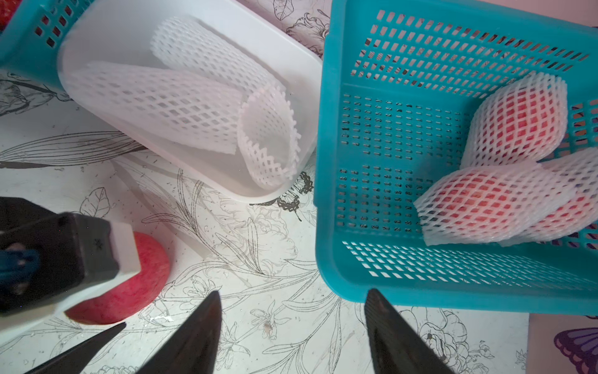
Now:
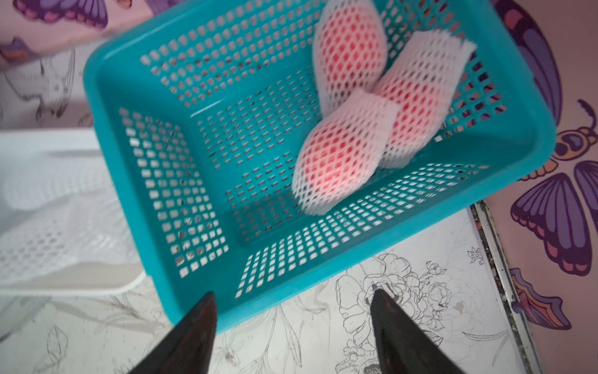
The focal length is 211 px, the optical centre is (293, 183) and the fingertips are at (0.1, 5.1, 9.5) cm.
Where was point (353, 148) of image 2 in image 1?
[522, 207]
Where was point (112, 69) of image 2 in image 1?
[356, 3]
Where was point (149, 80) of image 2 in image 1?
[362, 32]
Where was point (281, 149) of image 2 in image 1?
[406, 165]
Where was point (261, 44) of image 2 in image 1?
[440, 68]
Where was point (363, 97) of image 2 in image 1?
[545, 172]
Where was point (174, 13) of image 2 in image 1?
out of view
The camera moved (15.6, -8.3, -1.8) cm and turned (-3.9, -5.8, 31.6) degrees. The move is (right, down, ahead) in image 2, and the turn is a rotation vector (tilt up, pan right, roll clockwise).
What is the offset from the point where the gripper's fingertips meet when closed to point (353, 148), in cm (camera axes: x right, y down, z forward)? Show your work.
In image 1: (522, 207)
Lens distortion: small
Corrected for the turn = (522, 207) rotated by (3.9, 5.8, -31.6) degrees = (548, 48)
Disparity in x = 548 − 353 = 195 px
Pixels from centre = 548 − 293 = 255 px
Depth = (focal length × move right − pixels from centre × move ahead) ÷ disparity = (211 × 15.6 − 255 × (-1.8)) ÷ 195 = (3291.6 − (-459)) ÷ 195 = 3750.6 ÷ 195 = 19.2 cm
Right of the camera ≈ 5.5 cm
Down from the camera ≈ -3.0 cm
Offset = (right, down, depth) − fingertips = (5.5, -3.0, 19.2) − (0.1, 5.1, 9.5) = (5.4, -8.1, 9.7) cm
Between the fingers? no
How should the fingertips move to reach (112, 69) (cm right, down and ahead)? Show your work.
In image 1: (356, 3)
Lens distortion: small
Corrected for the turn = (356, 3) rotated by (3.9, 5.8, -31.6) degrees = (266, -38)
Disparity in x = 266 − 112 = 154 px
Pixels from centre = 266 − 293 = -27 px
Depth = (focal length × move right − pixels from centre × move ahead) ÷ disparity = (211 × 15.6 − (-27) × (-1.8)) ÷ 154 = (3291.6 − 48.6) ÷ 154 = 3243 ÷ 154 = 21.1 cm
Right of the camera ≈ -18.2 cm
Down from the camera ≈ -10.7 cm
Offset = (right, down, depth) − fingertips = (-18.2, -10.7, 21.1) − (0.1, 5.1, 9.5) = (-18.3, -15.8, 11.6) cm
Between the fingers? no
